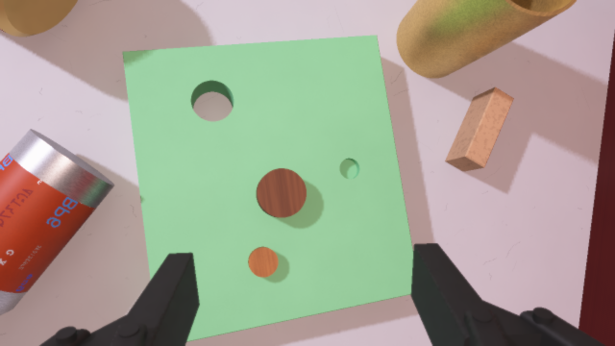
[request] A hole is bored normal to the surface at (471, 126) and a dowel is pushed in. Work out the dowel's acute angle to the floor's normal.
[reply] 90°
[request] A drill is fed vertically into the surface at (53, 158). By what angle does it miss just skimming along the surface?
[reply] 89°
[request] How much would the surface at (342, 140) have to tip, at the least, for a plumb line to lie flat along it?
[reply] 90°
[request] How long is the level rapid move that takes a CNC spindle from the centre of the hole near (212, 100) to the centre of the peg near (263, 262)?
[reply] 9.7 centimetres
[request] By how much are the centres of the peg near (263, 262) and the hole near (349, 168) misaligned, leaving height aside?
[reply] 7.6 centimetres
